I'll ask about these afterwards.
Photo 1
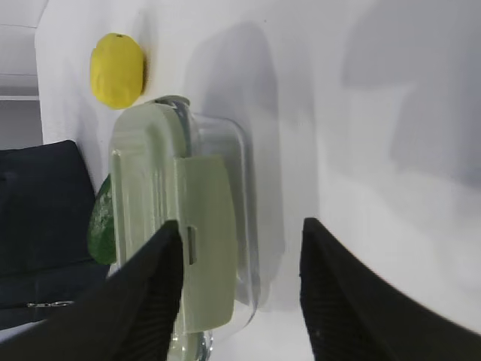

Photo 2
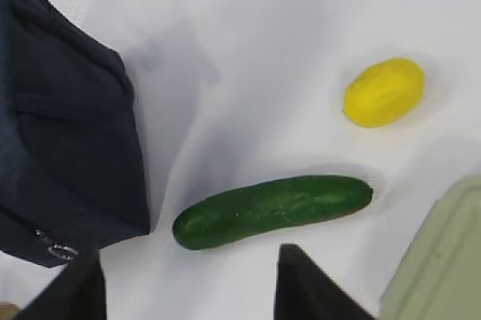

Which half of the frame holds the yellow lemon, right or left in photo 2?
Right.
